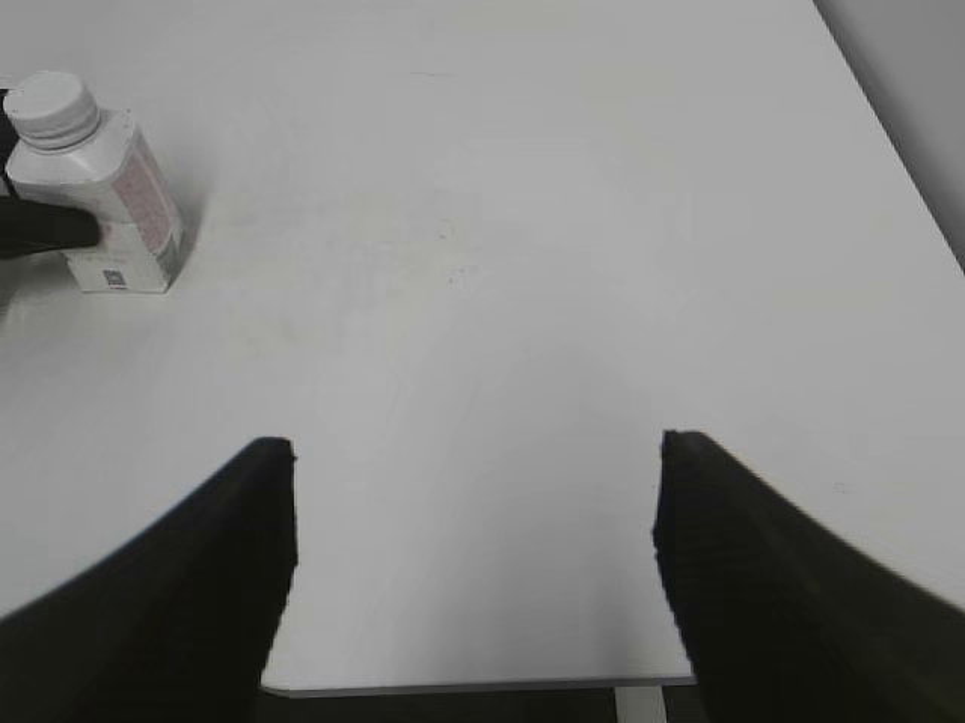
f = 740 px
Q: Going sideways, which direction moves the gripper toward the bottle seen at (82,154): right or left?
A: Left
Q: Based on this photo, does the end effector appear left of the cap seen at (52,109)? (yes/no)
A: No
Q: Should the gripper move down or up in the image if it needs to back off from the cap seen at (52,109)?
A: Down
